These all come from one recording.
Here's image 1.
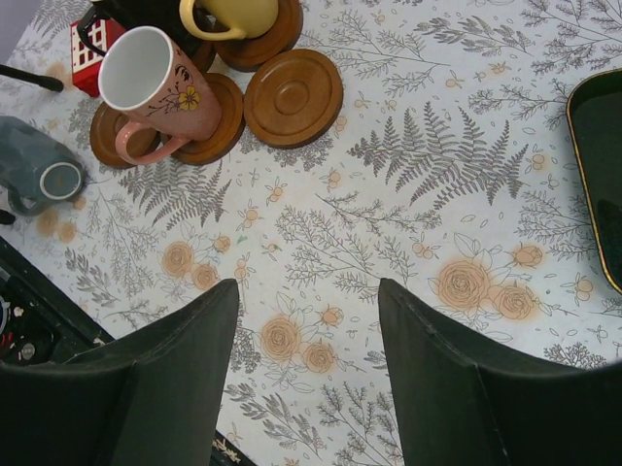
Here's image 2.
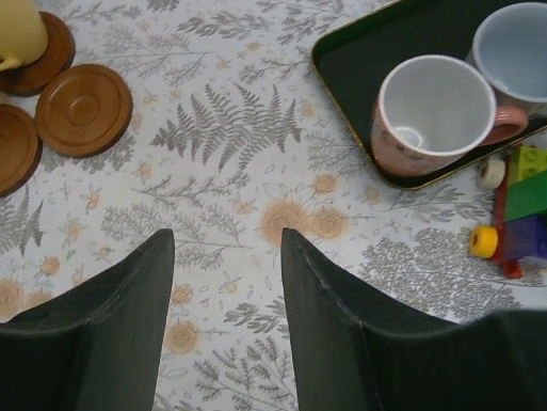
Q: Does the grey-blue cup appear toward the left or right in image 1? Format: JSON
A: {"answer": "left"}
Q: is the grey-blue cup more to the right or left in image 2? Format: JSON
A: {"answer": "right"}
